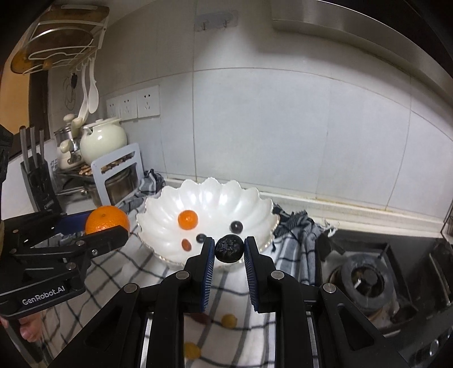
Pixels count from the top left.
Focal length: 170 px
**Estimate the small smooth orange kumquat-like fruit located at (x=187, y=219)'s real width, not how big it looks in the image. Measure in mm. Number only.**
44

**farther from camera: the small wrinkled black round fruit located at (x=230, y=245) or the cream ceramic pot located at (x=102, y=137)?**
cream ceramic pot

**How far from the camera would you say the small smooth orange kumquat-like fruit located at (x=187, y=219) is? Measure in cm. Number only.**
36.5

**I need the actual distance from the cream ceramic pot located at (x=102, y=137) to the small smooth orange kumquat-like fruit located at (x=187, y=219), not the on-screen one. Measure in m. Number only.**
0.330

